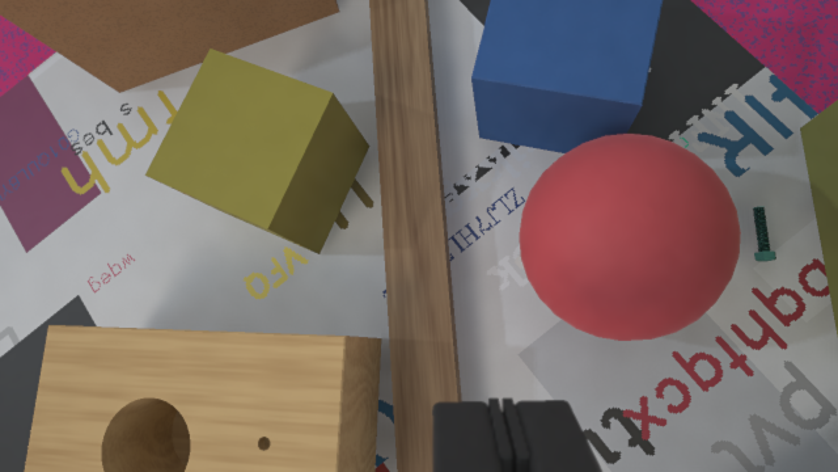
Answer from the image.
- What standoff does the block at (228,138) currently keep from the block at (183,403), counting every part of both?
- 3.4 centimeters
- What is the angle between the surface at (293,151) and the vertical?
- 90°
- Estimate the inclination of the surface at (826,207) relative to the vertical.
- 0°
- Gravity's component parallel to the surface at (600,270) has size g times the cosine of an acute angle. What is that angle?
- 54°
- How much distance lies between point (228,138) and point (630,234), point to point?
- 13.4 centimeters
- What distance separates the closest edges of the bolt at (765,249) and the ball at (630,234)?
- 2.7 centimeters
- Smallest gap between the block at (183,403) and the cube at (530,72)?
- 9.2 centimeters
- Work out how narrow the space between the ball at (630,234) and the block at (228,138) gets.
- 7.3 centimeters
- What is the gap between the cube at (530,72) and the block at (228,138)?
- 4.7 centimeters
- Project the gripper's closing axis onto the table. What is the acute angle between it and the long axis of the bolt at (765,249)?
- 89°
